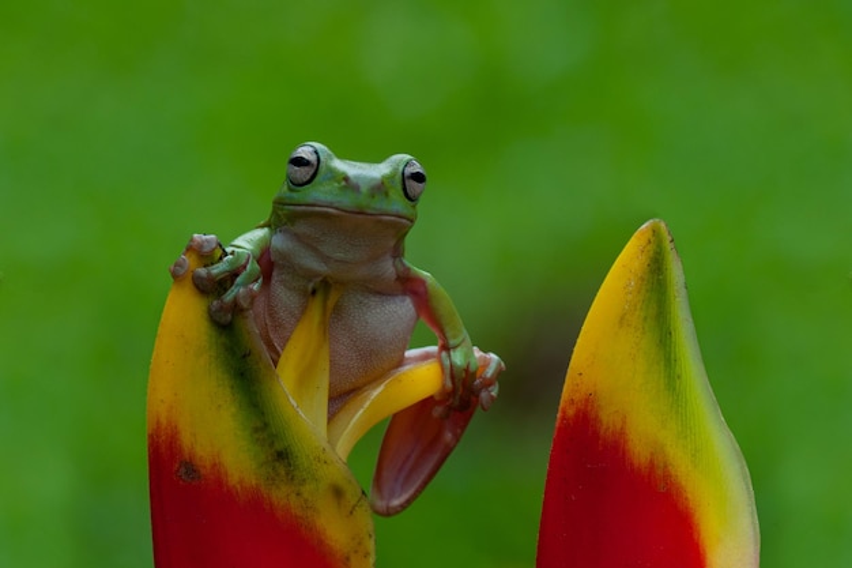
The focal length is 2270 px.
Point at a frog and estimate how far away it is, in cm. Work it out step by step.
Position in the image: (366, 303)
Endpoints: (287, 161), (448, 452)
Span in the image = sqrt((448 - 287)^2 + (452 - 161)^2) = 333 px
True span: about 5.9 cm
Distance = focal length * true span / span in the image = 2270 * 5.9 / 333 = 40.2 cm
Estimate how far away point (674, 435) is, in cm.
38.1
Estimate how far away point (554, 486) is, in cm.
38.4
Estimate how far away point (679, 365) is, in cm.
37.9
